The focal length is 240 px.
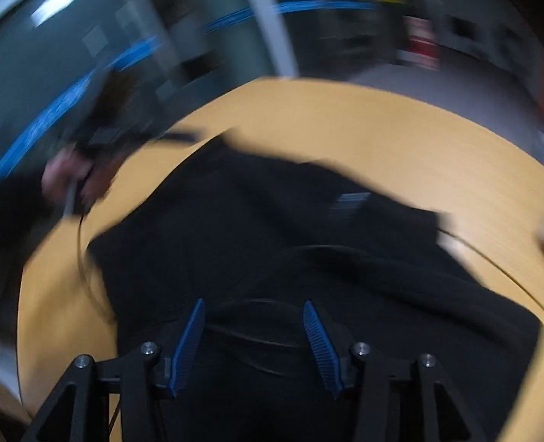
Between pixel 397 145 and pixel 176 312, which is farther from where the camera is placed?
pixel 397 145

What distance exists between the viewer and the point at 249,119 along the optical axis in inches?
20.42

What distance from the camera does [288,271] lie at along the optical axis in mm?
221

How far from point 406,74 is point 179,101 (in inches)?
126.00

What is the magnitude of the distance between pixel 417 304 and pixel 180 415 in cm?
22.0

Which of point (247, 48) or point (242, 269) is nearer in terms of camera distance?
point (242, 269)

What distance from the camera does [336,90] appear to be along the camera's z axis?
0.54 metres

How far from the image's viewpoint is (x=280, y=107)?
0.53 metres

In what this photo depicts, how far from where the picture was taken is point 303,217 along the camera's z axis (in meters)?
0.26

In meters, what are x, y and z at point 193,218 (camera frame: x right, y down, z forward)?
(-0.105, -0.005, 0.302)

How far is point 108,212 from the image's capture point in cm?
43.1

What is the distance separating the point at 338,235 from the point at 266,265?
0.08 metres

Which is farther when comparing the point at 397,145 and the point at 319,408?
the point at 397,145

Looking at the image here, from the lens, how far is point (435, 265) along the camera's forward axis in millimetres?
187

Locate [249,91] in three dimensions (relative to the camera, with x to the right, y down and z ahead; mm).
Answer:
(-65, -428, 692)

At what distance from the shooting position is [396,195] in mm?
264

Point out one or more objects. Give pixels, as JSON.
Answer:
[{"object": "thin black cord", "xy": [497, 265]}]

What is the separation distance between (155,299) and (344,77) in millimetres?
3382
